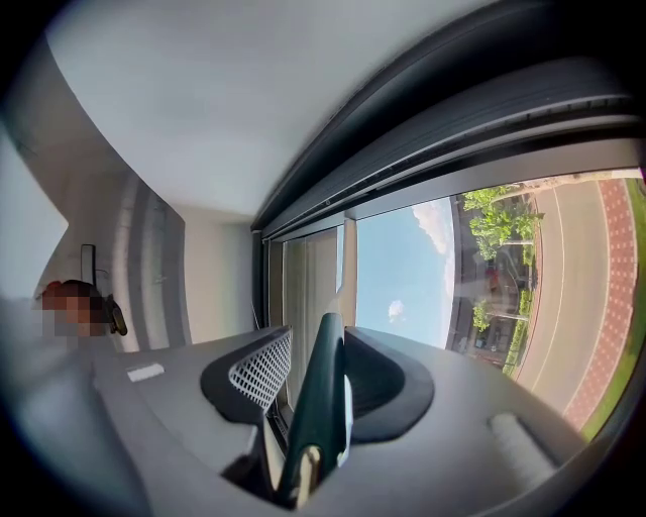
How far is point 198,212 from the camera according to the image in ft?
1.181

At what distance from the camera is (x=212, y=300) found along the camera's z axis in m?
0.479

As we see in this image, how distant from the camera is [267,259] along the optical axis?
0.485 m

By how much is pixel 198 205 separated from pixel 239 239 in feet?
0.792

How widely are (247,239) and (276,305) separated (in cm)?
27.3

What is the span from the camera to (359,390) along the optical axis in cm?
6.7

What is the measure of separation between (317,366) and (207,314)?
60.5 cm

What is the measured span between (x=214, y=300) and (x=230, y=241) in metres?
0.228

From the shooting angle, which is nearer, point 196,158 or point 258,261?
point 196,158

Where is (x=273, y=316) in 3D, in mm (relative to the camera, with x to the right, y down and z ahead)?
(-172, 215, 490)

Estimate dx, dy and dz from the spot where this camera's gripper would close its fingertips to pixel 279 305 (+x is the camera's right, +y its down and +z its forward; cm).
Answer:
(-15.0, 13.1, 41.2)

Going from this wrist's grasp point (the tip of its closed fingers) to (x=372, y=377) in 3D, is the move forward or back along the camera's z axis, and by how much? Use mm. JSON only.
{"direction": "back", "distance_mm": 44}

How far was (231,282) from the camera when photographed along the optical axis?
1.711 feet

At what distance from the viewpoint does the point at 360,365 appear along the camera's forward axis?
0.072 meters

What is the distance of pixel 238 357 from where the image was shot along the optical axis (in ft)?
0.176

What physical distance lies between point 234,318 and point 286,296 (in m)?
0.227

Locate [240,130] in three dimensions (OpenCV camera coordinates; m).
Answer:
(-0.086, -0.128, 0.121)

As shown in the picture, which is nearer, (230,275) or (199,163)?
(199,163)

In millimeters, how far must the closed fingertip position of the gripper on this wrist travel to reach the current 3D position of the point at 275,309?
448

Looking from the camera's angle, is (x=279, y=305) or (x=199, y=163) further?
(x=279, y=305)

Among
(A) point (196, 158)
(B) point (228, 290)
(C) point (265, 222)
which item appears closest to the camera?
(A) point (196, 158)

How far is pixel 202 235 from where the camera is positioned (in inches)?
18.40

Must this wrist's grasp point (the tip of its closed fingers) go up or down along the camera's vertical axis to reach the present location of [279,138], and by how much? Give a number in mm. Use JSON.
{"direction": "up", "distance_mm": 178}

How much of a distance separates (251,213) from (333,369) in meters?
0.423

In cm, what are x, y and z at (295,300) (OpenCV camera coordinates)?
(-10.4, 17.3, 54.9)

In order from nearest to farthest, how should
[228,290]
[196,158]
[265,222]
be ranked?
[196,158], [265,222], [228,290]

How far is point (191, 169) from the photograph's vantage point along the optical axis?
0.170 m
